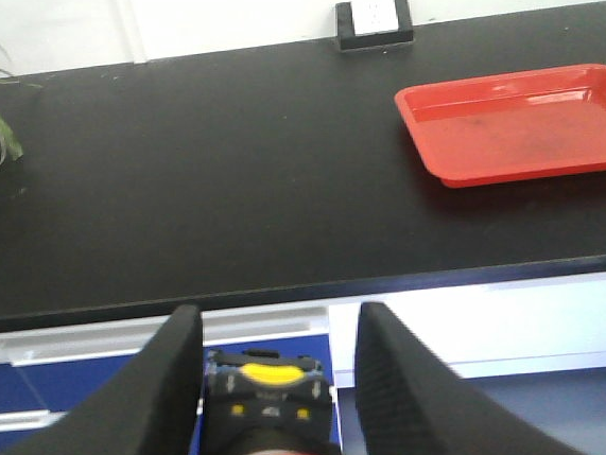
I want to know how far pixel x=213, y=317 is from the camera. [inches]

23.1

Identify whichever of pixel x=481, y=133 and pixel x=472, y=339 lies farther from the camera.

pixel x=472, y=339

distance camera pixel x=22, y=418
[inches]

28.0

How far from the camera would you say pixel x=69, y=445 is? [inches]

2.5

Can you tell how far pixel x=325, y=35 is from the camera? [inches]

44.2

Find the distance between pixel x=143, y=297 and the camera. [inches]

22.2

